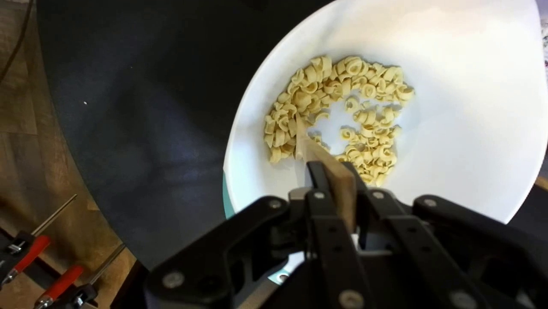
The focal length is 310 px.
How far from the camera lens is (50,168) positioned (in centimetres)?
128.1

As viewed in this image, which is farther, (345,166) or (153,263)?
(153,263)

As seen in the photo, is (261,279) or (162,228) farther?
(162,228)

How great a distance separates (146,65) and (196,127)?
10.2 centimetres

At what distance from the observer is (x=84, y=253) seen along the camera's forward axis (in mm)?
1450

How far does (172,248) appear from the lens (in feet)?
1.658

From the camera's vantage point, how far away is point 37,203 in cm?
133.8

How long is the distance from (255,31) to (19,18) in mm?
1115

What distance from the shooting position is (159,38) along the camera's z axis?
39.5 cm

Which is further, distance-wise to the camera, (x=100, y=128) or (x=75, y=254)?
(x=75, y=254)

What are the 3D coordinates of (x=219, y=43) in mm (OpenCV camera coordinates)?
(-72, -142, 398)

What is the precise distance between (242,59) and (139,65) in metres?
0.133

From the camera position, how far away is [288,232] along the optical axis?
0.399 ft

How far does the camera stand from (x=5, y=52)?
43.30 inches

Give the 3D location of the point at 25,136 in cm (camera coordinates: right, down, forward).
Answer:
(-98.3, -7.3, 123.3)

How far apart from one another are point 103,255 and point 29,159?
0.525 metres

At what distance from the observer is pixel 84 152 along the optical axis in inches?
17.59
